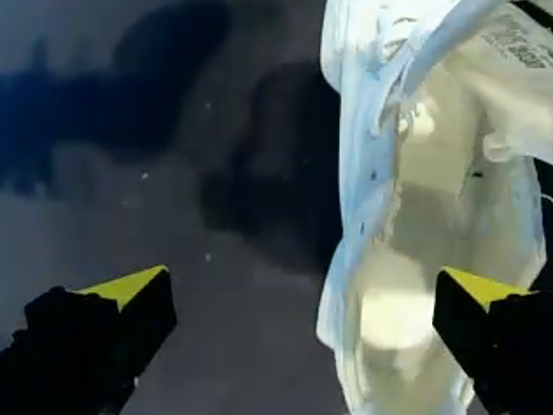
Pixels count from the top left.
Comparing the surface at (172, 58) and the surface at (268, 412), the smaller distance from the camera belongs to the surface at (172, 58).
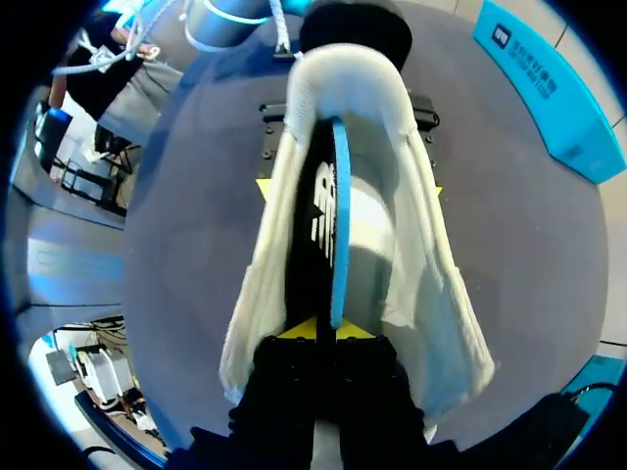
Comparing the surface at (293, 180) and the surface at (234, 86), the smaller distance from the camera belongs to the surface at (293, 180).
